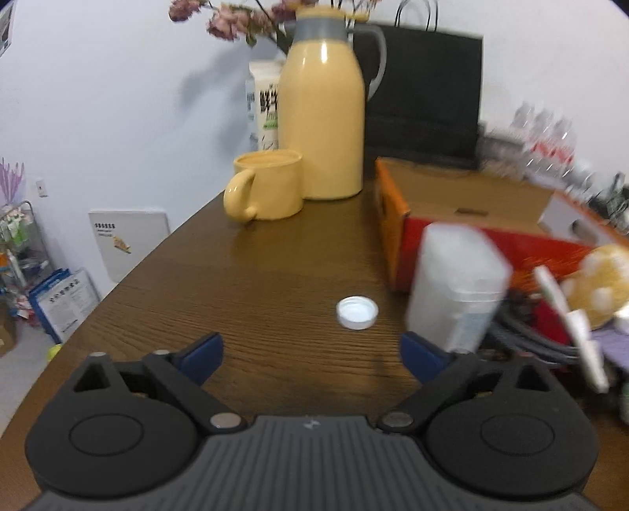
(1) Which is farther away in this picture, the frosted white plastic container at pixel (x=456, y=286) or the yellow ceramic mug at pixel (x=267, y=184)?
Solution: yellow ceramic mug
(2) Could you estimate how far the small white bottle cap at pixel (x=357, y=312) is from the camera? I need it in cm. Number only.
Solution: 22.4
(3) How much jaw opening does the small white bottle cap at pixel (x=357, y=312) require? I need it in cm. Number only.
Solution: 3.3
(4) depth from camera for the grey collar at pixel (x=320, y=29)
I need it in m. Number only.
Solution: 0.332
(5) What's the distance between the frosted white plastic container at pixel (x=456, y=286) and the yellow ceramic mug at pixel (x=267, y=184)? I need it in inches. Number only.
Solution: 11.0
